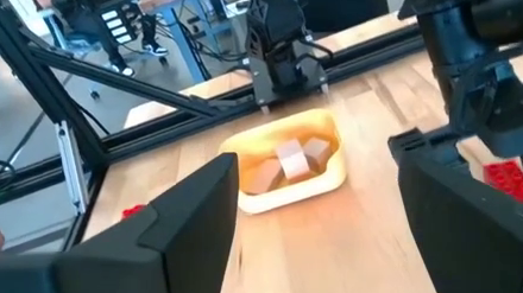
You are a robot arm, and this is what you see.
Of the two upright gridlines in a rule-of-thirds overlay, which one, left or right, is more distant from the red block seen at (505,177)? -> Left.
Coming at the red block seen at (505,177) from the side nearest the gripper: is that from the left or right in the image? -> Left.
